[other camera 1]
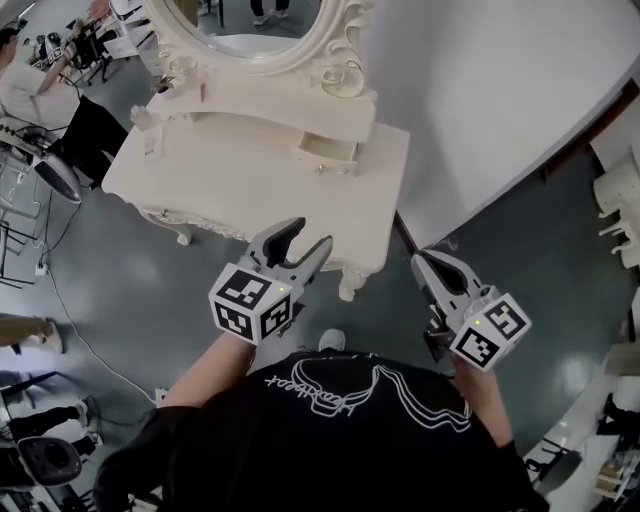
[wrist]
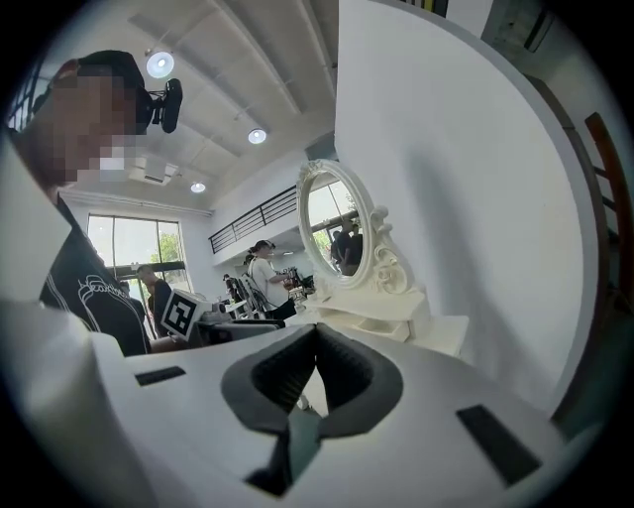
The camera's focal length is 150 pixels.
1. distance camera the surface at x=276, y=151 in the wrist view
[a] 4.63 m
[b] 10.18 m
[a] 4.63 m
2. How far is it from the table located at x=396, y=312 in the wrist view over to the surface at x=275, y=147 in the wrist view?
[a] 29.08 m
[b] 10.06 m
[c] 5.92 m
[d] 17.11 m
[c] 5.92 m
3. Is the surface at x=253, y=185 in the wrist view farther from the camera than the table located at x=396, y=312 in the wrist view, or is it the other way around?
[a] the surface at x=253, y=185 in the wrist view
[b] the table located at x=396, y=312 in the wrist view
[a] the surface at x=253, y=185 in the wrist view
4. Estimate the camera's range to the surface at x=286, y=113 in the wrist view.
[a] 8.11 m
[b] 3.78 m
[b] 3.78 m
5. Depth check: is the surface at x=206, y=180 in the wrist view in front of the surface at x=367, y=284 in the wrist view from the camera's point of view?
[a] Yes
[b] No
[b] No
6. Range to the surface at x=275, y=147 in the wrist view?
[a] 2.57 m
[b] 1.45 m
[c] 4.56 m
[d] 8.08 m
[c] 4.56 m
